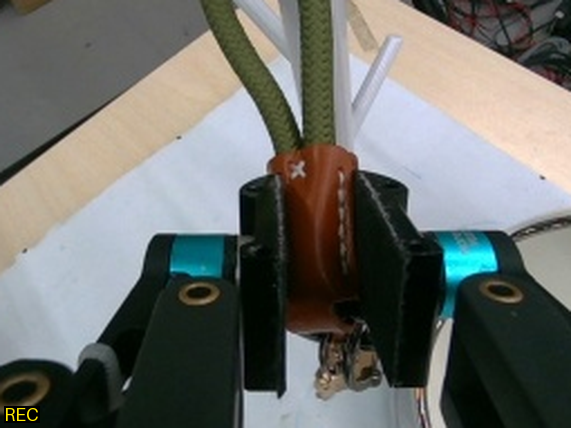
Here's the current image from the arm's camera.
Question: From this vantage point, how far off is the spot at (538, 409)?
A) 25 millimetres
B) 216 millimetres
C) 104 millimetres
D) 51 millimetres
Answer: D) 51 millimetres

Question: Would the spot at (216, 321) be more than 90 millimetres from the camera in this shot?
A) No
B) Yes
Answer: A) No

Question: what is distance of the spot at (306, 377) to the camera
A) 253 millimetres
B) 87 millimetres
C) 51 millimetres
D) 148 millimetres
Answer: A) 253 millimetres

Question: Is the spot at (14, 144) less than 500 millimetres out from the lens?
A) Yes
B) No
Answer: B) No

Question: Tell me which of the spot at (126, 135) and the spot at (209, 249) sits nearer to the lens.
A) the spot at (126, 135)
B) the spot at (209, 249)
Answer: B) the spot at (209, 249)

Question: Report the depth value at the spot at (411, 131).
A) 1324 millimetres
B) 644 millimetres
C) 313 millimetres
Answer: C) 313 millimetres

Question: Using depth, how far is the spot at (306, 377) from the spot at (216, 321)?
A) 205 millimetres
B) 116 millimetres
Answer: A) 205 millimetres

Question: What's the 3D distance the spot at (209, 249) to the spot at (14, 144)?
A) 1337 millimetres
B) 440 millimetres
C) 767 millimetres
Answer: A) 1337 millimetres

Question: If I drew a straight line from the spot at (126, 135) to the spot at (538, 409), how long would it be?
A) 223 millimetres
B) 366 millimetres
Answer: B) 366 millimetres

